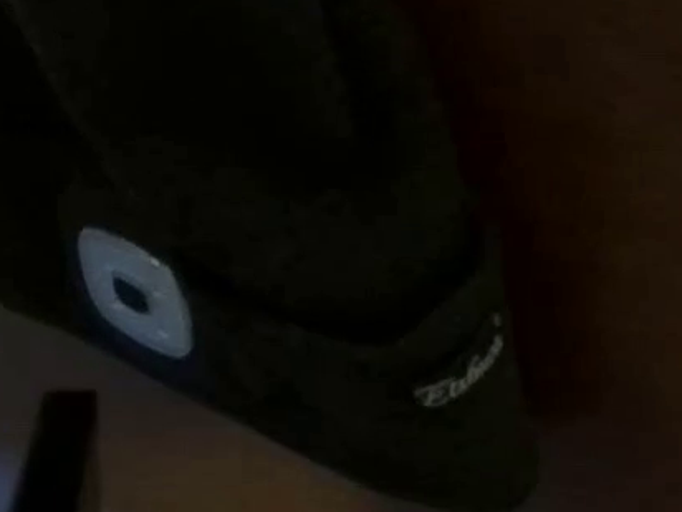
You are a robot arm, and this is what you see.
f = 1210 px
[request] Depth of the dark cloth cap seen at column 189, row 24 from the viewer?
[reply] Somewhere near 199 mm.
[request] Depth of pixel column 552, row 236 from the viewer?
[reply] Somewhere near 240 mm.
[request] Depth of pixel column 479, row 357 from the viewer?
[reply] Somewhere near 233 mm.
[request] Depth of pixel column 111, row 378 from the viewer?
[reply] Somewhere near 399 mm.
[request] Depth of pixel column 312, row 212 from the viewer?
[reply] Somewhere near 221 mm.
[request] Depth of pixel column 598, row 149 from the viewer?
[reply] Somewhere near 220 mm.
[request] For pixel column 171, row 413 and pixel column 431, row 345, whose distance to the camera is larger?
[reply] Probably pixel column 171, row 413.
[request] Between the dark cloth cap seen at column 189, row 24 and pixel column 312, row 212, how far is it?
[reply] Estimated: 42 mm.
